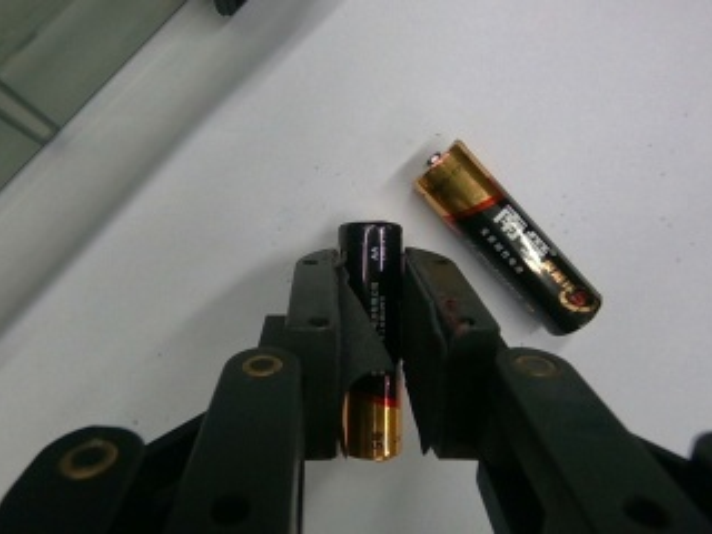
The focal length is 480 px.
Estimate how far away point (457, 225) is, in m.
0.105
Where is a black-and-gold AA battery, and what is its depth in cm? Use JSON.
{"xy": [459, 185], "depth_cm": 10.2}
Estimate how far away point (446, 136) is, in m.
0.115
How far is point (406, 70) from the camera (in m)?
0.115
